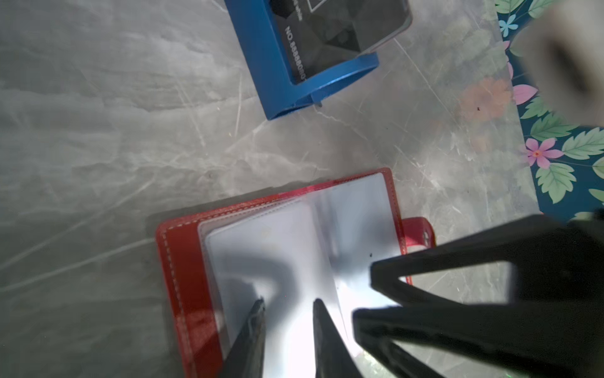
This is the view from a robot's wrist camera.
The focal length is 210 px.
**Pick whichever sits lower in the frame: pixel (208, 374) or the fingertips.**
Pixel (208, 374).

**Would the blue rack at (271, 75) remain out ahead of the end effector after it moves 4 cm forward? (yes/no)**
Yes.

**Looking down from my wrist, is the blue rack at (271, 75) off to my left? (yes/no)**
Yes.

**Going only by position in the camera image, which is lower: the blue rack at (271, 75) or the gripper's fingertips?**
The gripper's fingertips.

